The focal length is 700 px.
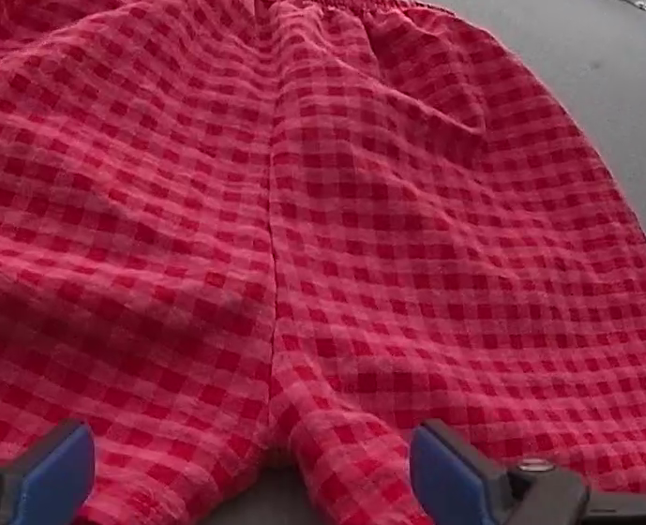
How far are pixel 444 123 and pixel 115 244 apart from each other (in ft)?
0.679

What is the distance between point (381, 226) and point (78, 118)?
0.153m

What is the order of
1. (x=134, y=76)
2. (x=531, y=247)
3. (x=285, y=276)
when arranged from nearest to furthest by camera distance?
(x=285, y=276), (x=134, y=76), (x=531, y=247)

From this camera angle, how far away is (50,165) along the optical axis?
0.279 m

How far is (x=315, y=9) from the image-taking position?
1.396 ft

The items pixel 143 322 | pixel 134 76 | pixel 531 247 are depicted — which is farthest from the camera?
pixel 531 247

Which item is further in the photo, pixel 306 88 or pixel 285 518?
pixel 306 88

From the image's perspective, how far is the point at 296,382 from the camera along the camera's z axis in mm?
262

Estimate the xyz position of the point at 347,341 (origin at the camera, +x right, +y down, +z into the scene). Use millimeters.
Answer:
(10, 32, 285)

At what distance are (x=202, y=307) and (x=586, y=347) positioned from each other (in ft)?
0.676

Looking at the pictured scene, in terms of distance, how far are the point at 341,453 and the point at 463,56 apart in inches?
11.38

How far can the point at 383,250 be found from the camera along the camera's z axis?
1.084 ft

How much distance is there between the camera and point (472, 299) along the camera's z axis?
1.096 feet

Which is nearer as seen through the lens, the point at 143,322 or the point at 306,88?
the point at 143,322

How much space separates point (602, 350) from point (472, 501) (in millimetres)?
271

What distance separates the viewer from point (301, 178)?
13.15 inches

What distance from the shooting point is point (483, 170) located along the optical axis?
1.331 ft

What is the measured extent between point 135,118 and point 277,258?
3.99 inches

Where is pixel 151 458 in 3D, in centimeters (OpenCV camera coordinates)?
(-5.7, 6.7, 22.6)

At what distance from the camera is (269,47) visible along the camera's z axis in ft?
1.301

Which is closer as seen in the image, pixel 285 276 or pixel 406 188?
pixel 285 276

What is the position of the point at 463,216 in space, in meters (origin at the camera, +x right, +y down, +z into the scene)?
(0.075, -0.025, 0.370)

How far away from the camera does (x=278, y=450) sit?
256 millimetres
